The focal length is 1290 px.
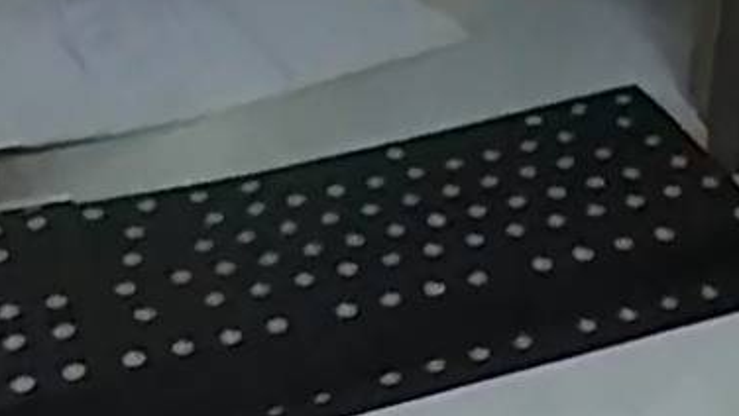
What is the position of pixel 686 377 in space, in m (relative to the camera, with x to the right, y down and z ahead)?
(0.123, 0.066, 0.502)

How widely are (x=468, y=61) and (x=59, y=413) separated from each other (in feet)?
1.191

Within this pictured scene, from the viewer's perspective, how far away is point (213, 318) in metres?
0.513

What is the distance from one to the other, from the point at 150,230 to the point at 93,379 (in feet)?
0.310

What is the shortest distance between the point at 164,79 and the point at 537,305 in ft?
1.144

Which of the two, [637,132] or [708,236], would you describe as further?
[637,132]

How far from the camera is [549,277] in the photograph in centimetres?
53.8

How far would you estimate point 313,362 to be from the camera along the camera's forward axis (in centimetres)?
49.7

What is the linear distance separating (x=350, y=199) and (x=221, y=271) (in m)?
0.079

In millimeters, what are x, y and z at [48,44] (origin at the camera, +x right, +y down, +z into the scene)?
(-201, -103, 803)

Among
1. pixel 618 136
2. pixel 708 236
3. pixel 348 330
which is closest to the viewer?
pixel 348 330

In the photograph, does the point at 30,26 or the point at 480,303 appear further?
the point at 30,26

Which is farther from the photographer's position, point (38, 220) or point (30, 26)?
point (30, 26)

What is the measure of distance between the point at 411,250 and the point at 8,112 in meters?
0.373

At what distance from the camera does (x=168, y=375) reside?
1.597ft

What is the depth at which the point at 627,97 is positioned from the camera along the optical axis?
64.8 centimetres

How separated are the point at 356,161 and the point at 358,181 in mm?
17

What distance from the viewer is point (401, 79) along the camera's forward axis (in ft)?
2.363

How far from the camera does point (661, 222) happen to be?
0.566 m

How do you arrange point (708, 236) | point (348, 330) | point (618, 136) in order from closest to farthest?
point (348, 330) → point (708, 236) → point (618, 136)

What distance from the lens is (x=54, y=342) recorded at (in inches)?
19.45

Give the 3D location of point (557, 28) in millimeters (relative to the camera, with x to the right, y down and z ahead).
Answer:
(118, -113, 819)

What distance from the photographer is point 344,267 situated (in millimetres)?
539
